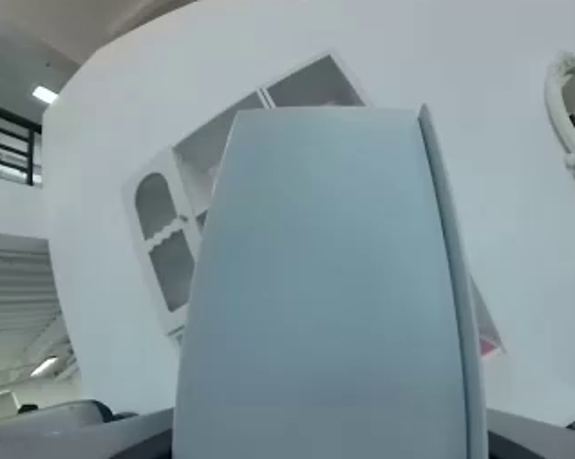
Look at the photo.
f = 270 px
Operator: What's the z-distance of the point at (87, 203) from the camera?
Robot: approximately 1.52 metres
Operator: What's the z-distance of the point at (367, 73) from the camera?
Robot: approximately 1.12 metres
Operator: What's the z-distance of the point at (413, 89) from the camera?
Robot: approximately 1.03 metres
